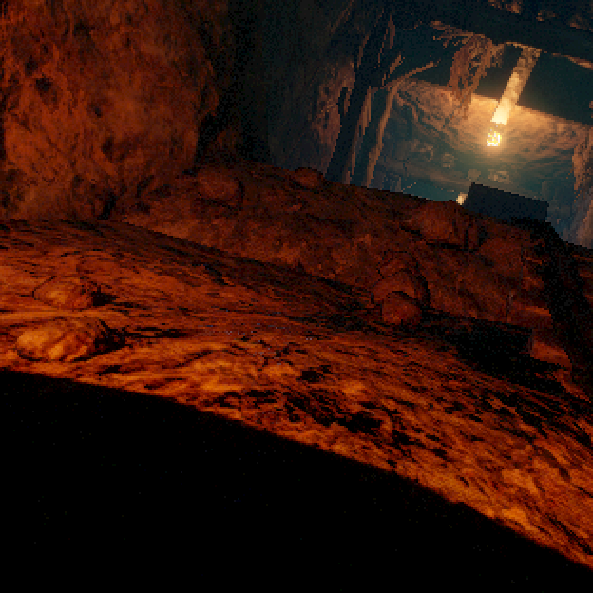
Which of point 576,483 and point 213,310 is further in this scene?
point 213,310

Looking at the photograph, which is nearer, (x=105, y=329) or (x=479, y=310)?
(x=105, y=329)

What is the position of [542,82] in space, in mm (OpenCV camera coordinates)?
(4120, -3557, 9740)

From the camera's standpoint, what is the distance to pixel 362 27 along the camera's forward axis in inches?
314

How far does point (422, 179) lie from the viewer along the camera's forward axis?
13.9m

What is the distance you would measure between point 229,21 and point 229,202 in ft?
3.94

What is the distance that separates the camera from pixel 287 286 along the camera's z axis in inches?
103

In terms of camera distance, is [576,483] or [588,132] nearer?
[576,483]

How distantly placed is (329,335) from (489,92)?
965 centimetres

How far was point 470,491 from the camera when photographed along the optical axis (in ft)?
3.28

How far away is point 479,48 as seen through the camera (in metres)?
9.32

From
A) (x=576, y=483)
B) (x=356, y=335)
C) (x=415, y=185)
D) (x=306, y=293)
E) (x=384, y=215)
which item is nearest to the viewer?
(x=576, y=483)

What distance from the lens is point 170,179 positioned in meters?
3.21

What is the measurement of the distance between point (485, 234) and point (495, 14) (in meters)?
5.73

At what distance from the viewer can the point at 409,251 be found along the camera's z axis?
2.99 m

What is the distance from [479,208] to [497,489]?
7.08 m

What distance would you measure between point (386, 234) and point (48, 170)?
1536 millimetres

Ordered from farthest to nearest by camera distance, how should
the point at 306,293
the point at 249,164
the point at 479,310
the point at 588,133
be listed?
1. the point at 588,133
2. the point at 249,164
3. the point at 479,310
4. the point at 306,293

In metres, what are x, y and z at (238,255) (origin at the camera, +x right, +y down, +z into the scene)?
(-0.25, -0.19, 2.96)

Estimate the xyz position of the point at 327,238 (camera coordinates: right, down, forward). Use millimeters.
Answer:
(173, -283, 3023)

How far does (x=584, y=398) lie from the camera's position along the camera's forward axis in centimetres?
175

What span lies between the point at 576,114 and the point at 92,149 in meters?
9.32

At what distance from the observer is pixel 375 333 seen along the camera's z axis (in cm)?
211
